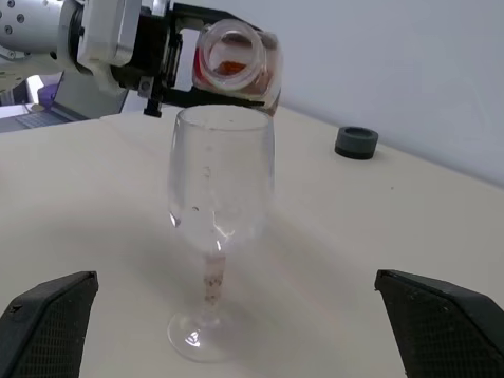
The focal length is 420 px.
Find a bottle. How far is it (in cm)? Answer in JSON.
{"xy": [239, 59], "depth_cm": 26.8}
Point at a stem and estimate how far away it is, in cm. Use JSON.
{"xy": [213, 279], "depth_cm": 28.9}
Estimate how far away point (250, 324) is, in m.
0.34
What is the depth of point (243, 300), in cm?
36.5
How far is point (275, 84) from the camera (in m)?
0.28
